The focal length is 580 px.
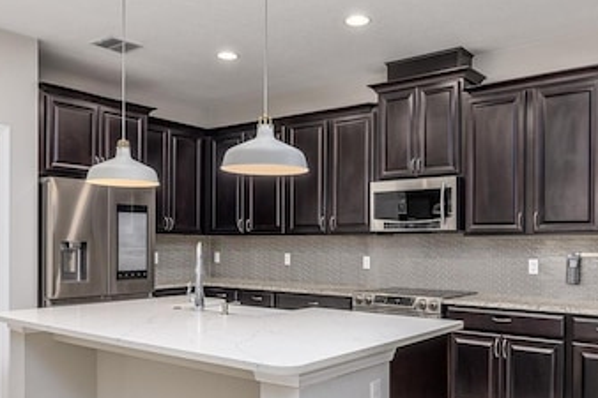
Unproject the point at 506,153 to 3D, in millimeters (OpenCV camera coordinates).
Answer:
(1485, -322, 4112)

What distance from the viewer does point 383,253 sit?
17.0 ft

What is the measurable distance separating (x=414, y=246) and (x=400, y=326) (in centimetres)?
240

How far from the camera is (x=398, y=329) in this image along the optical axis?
251 cm

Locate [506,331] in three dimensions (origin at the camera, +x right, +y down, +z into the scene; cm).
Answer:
(139, 88, 375)

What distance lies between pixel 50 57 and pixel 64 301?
1.98 m

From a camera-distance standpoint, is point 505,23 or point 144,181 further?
point 505,23

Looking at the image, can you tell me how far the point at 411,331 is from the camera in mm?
2456

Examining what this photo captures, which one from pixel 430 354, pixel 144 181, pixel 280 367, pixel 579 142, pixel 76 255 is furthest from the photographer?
pixel 76 255

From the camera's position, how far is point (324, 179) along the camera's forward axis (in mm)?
5218

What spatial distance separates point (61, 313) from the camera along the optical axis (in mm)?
3117

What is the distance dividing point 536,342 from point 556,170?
116 centimetres

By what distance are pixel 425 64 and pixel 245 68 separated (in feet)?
5.08

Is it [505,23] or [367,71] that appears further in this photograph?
[367,71]

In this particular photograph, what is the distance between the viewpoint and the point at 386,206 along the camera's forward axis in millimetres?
4655

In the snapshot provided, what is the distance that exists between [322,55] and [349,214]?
52.4 inches

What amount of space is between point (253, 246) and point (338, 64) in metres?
2.24

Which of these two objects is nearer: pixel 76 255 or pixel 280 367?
pixel 280 367

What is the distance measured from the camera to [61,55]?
485 centimetres

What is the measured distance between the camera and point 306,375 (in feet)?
6.26

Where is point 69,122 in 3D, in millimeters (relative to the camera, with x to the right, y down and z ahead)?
(-1800, -587, 4756)

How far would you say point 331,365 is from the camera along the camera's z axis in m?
1.94

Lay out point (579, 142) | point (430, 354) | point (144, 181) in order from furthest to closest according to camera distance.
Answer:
point (579, 142)
point (144, 181)
point (430, 354)
